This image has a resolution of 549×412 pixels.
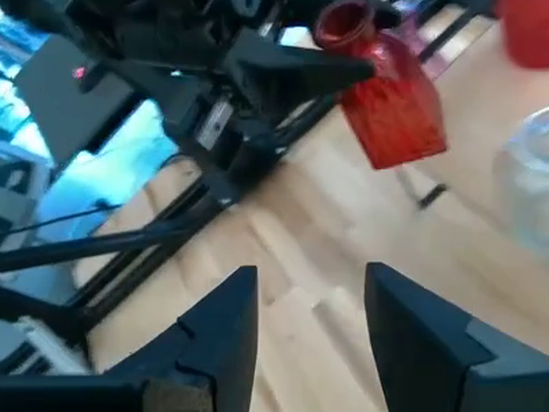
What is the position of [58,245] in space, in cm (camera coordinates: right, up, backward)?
(-28.1, -5.2, -57.0)

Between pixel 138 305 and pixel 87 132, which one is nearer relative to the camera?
pixel 138 305

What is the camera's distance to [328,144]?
60.4 cm

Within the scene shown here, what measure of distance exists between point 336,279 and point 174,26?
0.329 m

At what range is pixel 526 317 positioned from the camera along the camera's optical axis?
0.389 meters

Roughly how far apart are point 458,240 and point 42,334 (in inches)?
21.86

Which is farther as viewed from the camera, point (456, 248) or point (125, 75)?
point (125, 75)

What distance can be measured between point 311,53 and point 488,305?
304 mm

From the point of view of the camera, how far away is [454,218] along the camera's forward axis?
464 mm

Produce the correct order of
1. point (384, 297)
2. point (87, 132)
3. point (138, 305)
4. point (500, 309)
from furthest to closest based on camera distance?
point (87, 132), point (138, 305), point (500, 309), point (384, 297)

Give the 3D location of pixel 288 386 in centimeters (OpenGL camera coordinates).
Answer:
(1.5, -19.5, -47.3)

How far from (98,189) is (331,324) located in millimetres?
579

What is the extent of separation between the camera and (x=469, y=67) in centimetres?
42.6

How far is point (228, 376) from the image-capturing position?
0.215 ft

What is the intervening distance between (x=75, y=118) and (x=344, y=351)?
73.5 centimetres

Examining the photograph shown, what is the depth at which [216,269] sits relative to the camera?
604 mm

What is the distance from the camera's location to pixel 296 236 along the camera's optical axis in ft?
1.838

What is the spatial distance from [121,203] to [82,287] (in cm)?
16.2

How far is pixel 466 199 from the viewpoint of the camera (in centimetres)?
46.8

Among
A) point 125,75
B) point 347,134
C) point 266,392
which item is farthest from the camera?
point 347,134

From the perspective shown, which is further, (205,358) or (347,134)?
(347,134)

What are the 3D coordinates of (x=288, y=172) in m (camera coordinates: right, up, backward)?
(0.019, 0.047, -0.618)

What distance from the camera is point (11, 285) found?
59.3 centimetres
